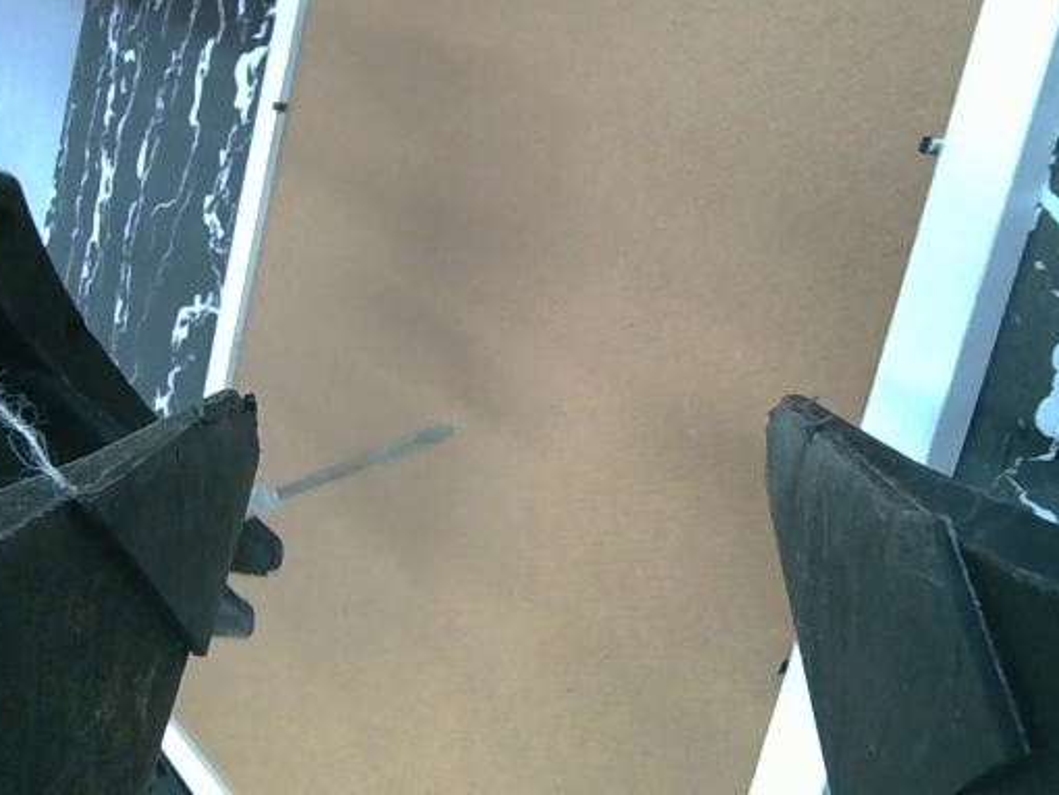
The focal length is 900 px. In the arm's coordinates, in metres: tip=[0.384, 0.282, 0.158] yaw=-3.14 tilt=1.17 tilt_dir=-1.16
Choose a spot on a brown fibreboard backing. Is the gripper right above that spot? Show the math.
Brown fibreboard backing: pixel (603, 173)
Going straight down, the gripper lands at: (835, 414)
Offset right in the picture ≈ -0.074 m
Offset up in the picture ≈ 0.079 m
Picture right, in the arm's axes = (cos(yaw), sin(yaw)) = (cos(-3.14), sin(-3.14)) = (-1.000, -0.002)
Picture up, in the arm's axes = (-sin(yaw), cos(yaw)) = (0.002, -1.000)
Move = offset right · picture right + offset up · picture up = -0.074 · (-1.000, -0.002) + 0.079 · (0.002, -1.000) = (0.074, -0.079) m
New position = tip + move = (0.384, 0.282) + (0.074, -0.079) = (0.458, 0.203) m
Length of the move = √(0.074² + (-0.079)²) = 0.108 m
Lined up (within 0.02 m)? 0.108 ≥ 0.02, so no
